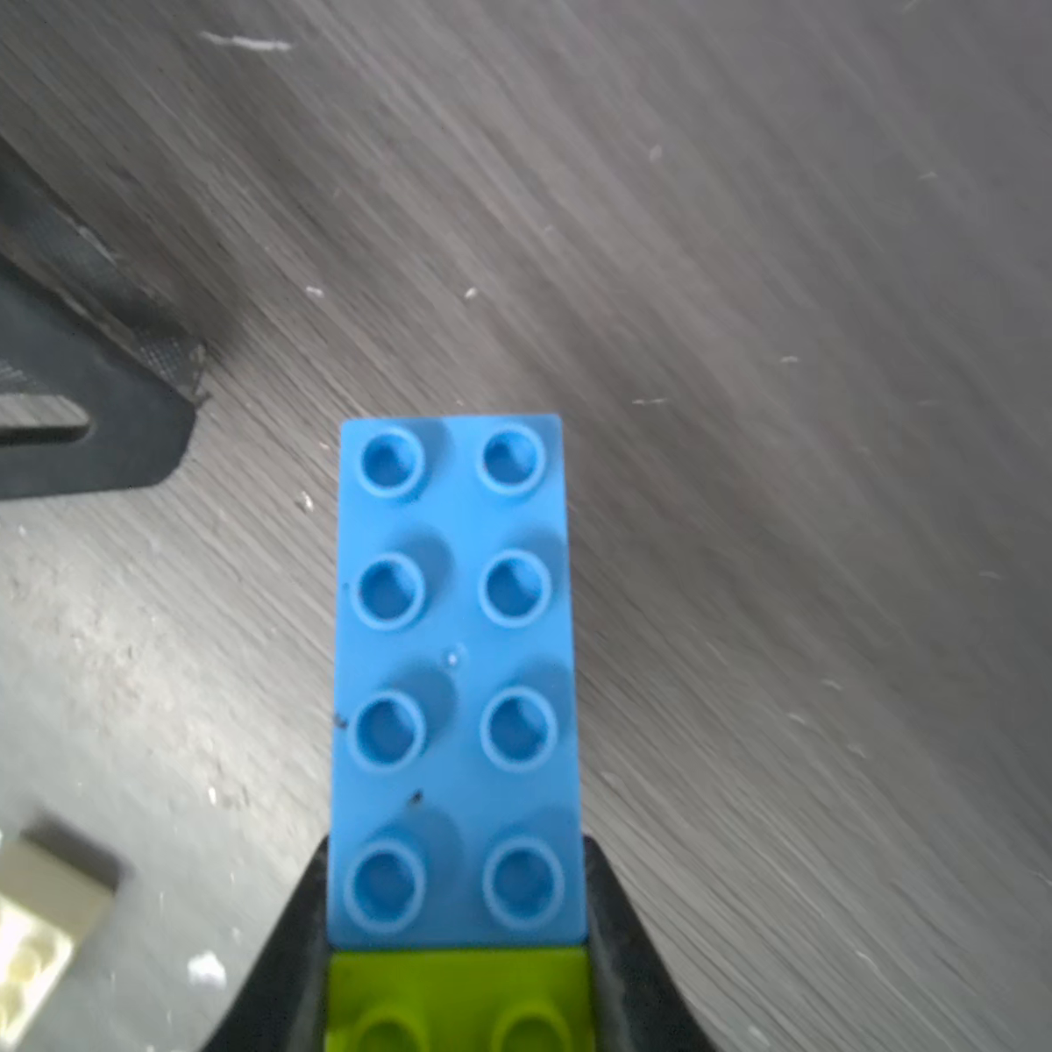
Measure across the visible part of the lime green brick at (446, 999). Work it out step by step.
Physical size ≈ 3.1 cm
Opposite edges: (328, 999), (591, 999)
Size in pixels = 591 - 328 = 263 px
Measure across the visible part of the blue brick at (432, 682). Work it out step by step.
Physical size ≈ 3.1 cm
Opposite edges: (335, 685), (573, 680)
Size in pixels = sqrt((573 - 335)^2 + (685 - 680)^2) = 238 px
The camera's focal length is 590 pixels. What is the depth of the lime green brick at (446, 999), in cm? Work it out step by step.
Depth = focal length * physical size / size in pixels = 590 * 3.1 / 263 = 7.0 cm
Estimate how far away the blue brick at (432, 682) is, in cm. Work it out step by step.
Depth = focal length * physical size / size in pixels = 590 * 3.1 / 238 = 7.7 cm
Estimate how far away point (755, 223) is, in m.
0.165
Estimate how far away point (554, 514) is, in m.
0.082
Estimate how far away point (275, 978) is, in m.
0.070
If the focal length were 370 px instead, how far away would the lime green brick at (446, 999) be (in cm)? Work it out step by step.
Depth = focal length * physical size / size in pixels = 370 * 3.1 / 263 = 4.4 cm
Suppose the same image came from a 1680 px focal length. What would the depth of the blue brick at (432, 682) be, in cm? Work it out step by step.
Depth = focal length * physical size / size in pixels = 1680 * 3.1 / 238 = 21.9 cm
